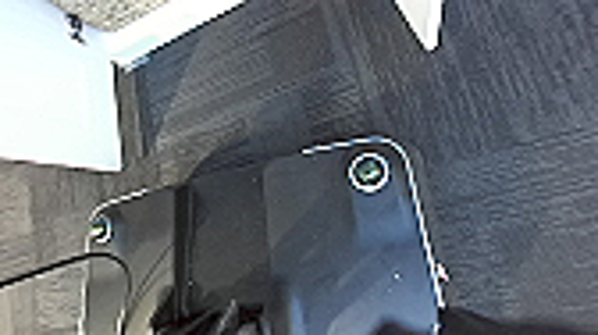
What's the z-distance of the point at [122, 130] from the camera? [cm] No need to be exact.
I'd say 100 cm.
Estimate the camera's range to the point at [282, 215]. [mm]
490 mm, roughly.
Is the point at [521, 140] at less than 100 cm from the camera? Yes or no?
yes
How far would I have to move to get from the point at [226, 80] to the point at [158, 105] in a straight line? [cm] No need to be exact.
Somewhere around 25 cm.
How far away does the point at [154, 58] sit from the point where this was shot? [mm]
It's about 973 mm away.
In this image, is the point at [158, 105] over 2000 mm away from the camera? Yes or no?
no
